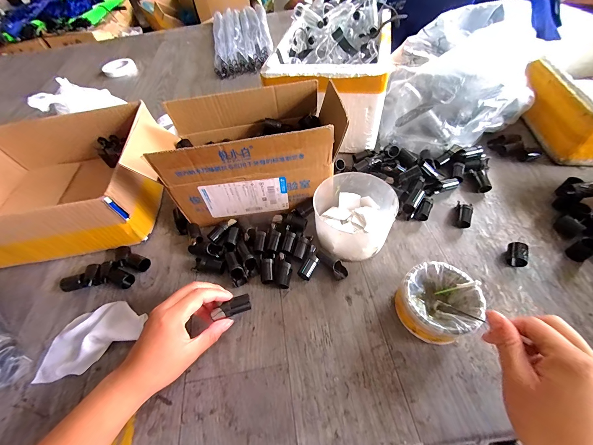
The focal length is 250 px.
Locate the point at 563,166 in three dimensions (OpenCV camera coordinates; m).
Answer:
(0.471, -0.100, 0.447)

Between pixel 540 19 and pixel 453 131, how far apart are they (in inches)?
17.64

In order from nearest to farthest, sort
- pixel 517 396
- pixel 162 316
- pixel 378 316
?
1. pixel 517 396
2. pixel 162 316
3. pixel 378 316

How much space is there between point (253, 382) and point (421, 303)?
221 millimetres

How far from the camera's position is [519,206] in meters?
0.412

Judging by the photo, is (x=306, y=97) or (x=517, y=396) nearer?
(x=517, y=396)

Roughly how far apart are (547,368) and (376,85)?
401 mm

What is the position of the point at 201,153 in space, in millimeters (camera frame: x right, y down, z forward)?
(-119, -87, 318)

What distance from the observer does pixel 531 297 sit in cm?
32.7

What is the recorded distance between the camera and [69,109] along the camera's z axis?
1.751ft

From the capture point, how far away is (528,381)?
19.9 centimetres

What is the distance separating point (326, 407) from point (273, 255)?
0.198m

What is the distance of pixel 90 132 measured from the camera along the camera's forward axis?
53.9 centimetres

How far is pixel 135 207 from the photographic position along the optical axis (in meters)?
0.408

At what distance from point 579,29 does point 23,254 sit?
4.145ft

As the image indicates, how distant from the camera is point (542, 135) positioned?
0.472 meters

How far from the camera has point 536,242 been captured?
37.0 centimetres

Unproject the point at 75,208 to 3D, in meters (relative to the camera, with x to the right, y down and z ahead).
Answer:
(-0.315, -0.020, 0.362)

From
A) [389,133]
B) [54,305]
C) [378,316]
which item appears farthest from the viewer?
[389,133]

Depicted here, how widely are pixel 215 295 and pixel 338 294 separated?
0.538ft

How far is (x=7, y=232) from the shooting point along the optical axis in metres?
0.397

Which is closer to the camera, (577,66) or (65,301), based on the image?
(65,301)
